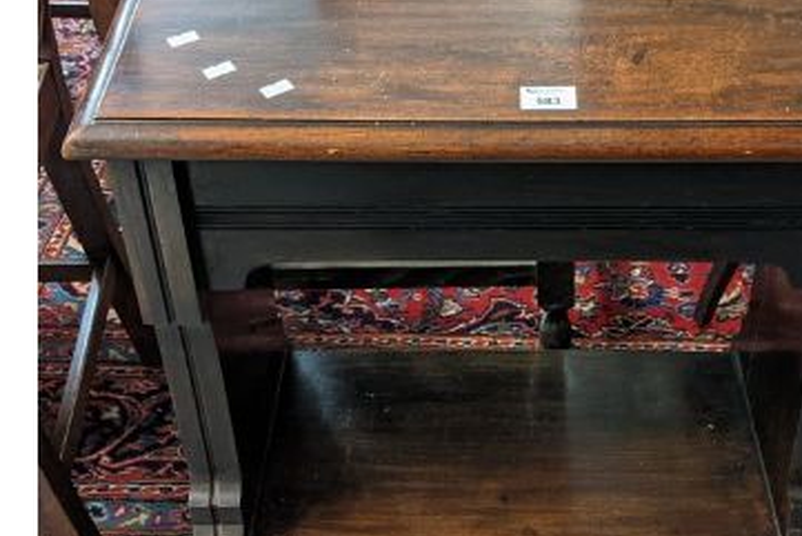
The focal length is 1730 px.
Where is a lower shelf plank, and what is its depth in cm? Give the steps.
Pixel: (512, 459)
Endpoints: (272, 454), (760, 463)
Span in the image = √((760 − 272)² + (463 − 454)²) = 488 px
Physical span ≈ 44.0 cm
Depth = focal length × physical span / span in the image = 1730 × 44.0 / 488 = 156.0 cm
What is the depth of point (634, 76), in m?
1.261
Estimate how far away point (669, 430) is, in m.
1.580
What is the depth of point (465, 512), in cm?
150.6
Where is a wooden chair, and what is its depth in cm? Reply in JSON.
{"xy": [105, 292], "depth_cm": 170.4}
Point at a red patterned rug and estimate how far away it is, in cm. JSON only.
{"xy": [612, 310], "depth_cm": 191.9}
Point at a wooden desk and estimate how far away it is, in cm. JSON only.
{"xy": [467, 170], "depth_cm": 125.5}
